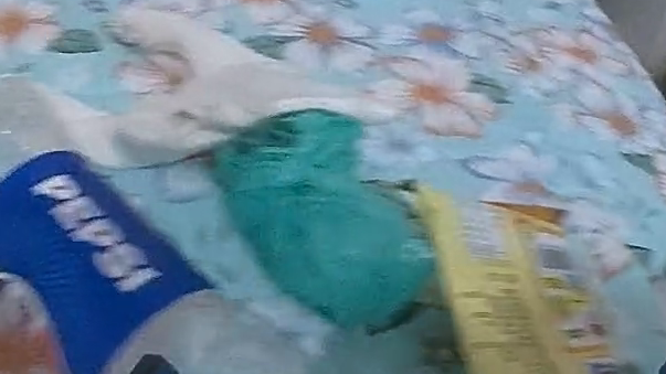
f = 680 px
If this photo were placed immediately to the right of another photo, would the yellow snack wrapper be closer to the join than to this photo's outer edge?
no
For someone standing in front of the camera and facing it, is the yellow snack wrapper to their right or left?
left
